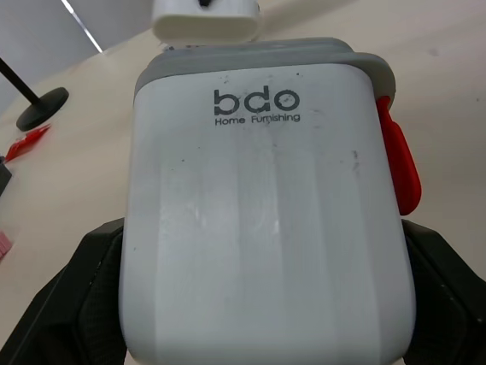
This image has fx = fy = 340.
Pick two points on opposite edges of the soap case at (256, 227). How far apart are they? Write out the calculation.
Physical size ≈ 5.8 cm
Endpoints: (124, 235), (400, 219)
Size in the image = sqrt((400 - 124)^2 + (235 - 219)^2) = 276 px
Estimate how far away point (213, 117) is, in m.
0.08
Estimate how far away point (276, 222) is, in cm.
6.5
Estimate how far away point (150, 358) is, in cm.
6.4
